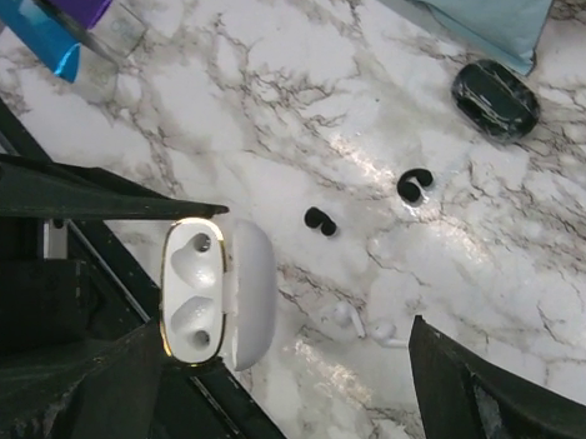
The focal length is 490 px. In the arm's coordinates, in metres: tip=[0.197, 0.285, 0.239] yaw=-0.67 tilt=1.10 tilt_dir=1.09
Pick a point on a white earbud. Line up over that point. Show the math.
White earbud: pixel (382, 329)
Going straight down, the gripper lands at: (406, 349)
Error right in the image: about -0.015 m
Error up in the image: about 0.015 m
Image right, in the arm's axes = (cos(yaw), sin(yaw)) = (cos(-0.67), sin(-0.67)) = (0.784, -0.621)
Image up, in the arm's axes = (-sin(yaw), cos(yaw)) = (0.621, 0.784)
Move = error right * image right + error up * image up = -0.015 * (0.784, -0.621) + 0.015 * (0.621, 0.784) = (-0.002, 0.021) m
New position = tip + move = (0.197, 0.285) + (-0.002, 0.021) = (0.195, 0.306) m
Length of the move = sqrt((-0.002)^2 + 0.021^2) = 0.021 m
Lined up before moving (within 0.02 m)? 0.021 >= 0.02, so no
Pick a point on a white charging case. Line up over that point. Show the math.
White charging case: pixel (219, 263)
Going straight down, the gripper lands at: (406, 349)
Error right in the image: about -0.030 m
Error up in the image: about 0.026 m
Image right, in the arm's axes = (cos(yaw), sin(yaw)) = (cos(-0.67), sin(-0.67)) = (0.784, -0.621)
Image up, in the arm's axes = (-sin(yaw), cos(yaw)) = (0.621, 0.784)
Move = error right * image right + error up * image up = -0.030 * (0.784, -0.621) + 0.026 * (0.621, 0.784) = (-0.007, 0.039) m
New position = tip + move = (0.197, 0.285) + (-0.007, 0.039) = (0.190, 0.324) m
Length of the move = sqrt((-0.007)^2 + 0.039^2) = 0.040 m
Lined up before moving (within 0.02 m)? 0.040 >= 0.02, so no
